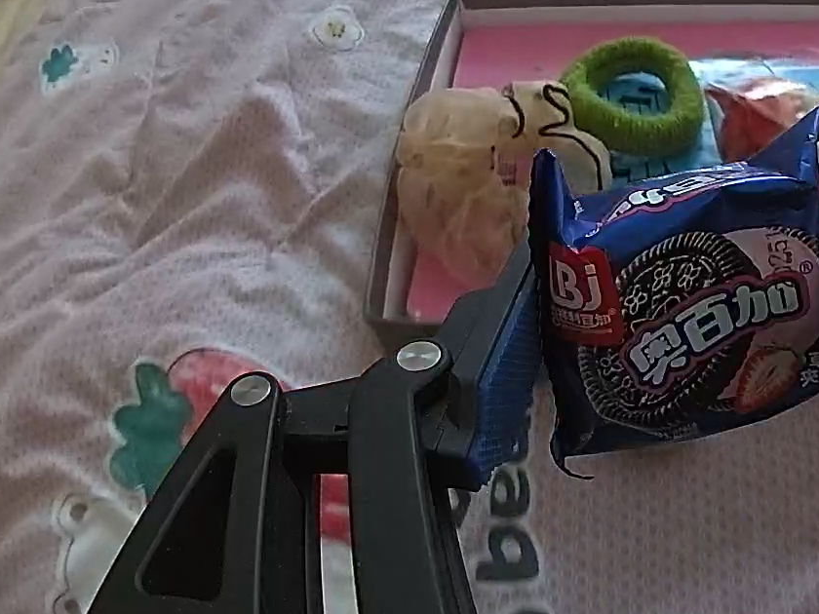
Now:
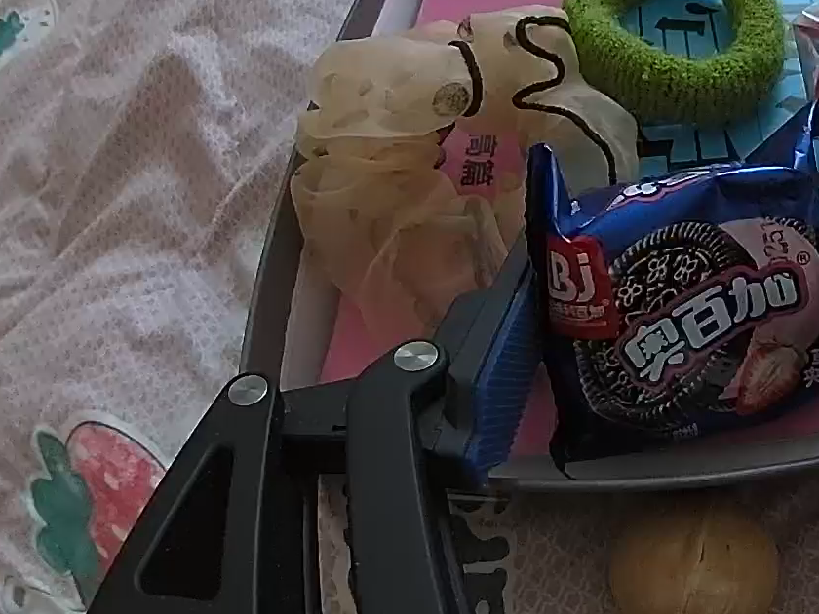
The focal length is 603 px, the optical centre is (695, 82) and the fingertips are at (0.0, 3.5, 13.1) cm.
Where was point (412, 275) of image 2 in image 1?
[475, 238]
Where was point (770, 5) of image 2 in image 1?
[695, 85]
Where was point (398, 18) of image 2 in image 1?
[439, 85]
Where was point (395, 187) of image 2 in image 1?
[463, 180]
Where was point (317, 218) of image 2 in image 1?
[412, 199]
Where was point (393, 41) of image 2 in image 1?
[469, 95]
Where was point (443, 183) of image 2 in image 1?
[494, 179]
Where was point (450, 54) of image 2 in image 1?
[504, 101]
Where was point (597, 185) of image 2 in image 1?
[592, 190]
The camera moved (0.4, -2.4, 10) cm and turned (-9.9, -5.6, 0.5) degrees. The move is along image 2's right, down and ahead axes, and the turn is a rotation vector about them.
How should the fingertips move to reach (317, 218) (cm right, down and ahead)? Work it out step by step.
Match in image 1: (412, 199)
Lens distortion: too large to triangulate
Depth: about 11.7 cm
Right of the camera: about -8.7 cm
Down from the camera: about 3.1 cm
Offset = (right, down, depth) - fingertips = (-8.7, 3.1, 11.7) - (0.0, 3.5, 13.1) = (-8.7, -0.4, -1.4) cm
Is that point where the fingertips would close? no
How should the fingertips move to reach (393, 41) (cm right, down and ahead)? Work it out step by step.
Match in image 1: (469, 95)
Lens distortion: large, but it mostly cancels out here
Without the rotation = (469, 95) rotated by (9.9, 5.6, -0.5) degrees = (532, -7)
Shift in x = 532 - 393 = 139 px
Pixels from centre = 532 - 695 = -163 px
Depth = (focal length * move right - pixels from centre * move ahead) / shift = (603 * 0.4 - (-163) * 10) / 139 = (241.2 - (-1630)) / 139 = 1871.2 / 139 = 13.5 cm
Right of the camera: about -7.4 cm
Down from the camera: about -1.0 cm
Offset = (right, down, depth) - fingertips = (-7.4, -1.0, 13.5) - (0.0, 3.5, 13.1) = (-7.4, -4.5, 0.4) cm
Is that point where the fingertips would close? no
